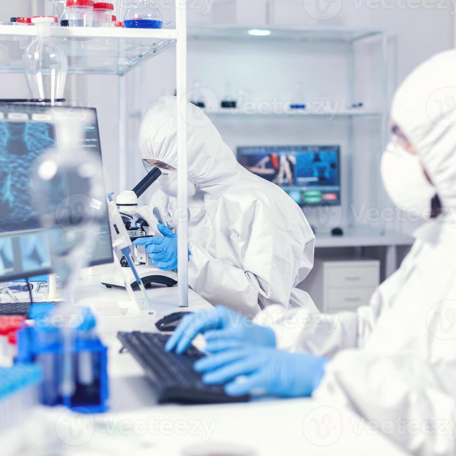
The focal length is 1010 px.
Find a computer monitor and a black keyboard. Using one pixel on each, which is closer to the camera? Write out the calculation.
Computer monitor: pixel (298, 170), depth ≈ 447.9 cm
Black keyboard: pixel (172, 371), depth ≈ 168.8 cm
Compare the depths: 168.8 < 447.9
Answer: black keyboard
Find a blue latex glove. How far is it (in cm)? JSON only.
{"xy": [263, 371], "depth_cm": 166.7}
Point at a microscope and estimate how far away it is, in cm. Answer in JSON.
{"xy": [137, 230], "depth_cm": 278.9}
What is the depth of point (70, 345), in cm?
156.6
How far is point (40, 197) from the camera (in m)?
1.89
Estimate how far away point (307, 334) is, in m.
1.96
